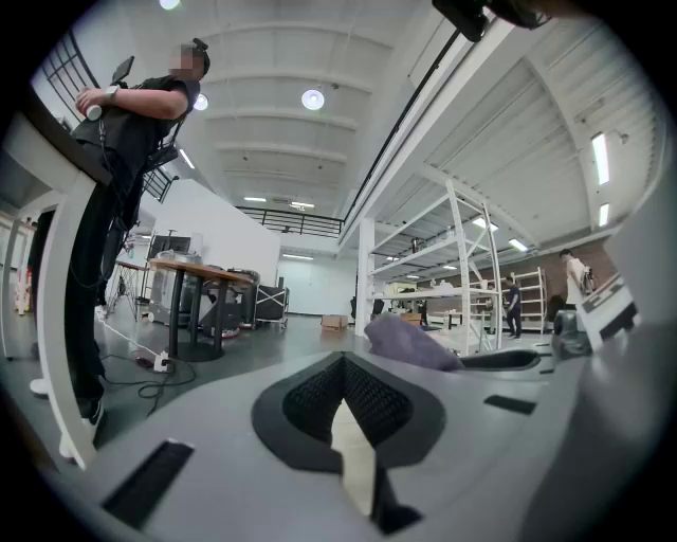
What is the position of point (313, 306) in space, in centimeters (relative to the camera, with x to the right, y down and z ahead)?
(-95.7, 124.5, 570.6)

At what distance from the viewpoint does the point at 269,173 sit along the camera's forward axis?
5832 mm

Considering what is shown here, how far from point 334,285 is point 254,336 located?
4095 mm

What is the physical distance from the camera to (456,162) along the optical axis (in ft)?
5.70

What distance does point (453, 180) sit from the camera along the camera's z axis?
2026 millimetres

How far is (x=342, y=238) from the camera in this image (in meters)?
4.96

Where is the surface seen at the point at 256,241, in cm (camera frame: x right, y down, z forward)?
(-195.8, -72.0, 346.7)

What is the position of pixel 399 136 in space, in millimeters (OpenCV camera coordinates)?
(777, -1787, 1637)

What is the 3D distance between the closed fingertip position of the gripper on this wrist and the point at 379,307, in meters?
4.56

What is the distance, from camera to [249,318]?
2470 mm

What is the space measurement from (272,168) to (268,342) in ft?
21.80

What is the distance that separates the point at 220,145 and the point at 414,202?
6.94 meters

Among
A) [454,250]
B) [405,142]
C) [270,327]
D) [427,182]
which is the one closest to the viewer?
[454,250]

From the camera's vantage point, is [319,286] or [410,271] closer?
[410,271]

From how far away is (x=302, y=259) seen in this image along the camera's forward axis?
19.285 ft

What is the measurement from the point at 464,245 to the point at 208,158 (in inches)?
317.95

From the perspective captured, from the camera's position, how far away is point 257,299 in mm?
2518

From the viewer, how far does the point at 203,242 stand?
308.7 centimetres

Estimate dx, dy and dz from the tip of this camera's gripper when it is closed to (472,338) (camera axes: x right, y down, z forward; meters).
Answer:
(1.035, 0.465, 0.880)

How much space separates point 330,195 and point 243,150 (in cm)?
415.7

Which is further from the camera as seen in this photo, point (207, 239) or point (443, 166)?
point (207, 239)

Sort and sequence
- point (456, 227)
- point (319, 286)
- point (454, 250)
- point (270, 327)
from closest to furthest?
1. point (456, 227)
2. point (454, 250)
3. point (270, 327)
4. point (319, 286)

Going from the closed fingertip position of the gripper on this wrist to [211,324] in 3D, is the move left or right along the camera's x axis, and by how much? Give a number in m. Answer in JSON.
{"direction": "left", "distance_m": 1.611}

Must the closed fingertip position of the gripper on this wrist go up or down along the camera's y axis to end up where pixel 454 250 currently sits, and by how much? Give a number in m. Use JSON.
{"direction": "up", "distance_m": 0.268}

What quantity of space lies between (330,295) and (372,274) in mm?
3417

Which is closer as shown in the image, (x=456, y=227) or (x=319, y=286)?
(x=456, y=227)

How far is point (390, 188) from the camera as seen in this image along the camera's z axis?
7.411 ft
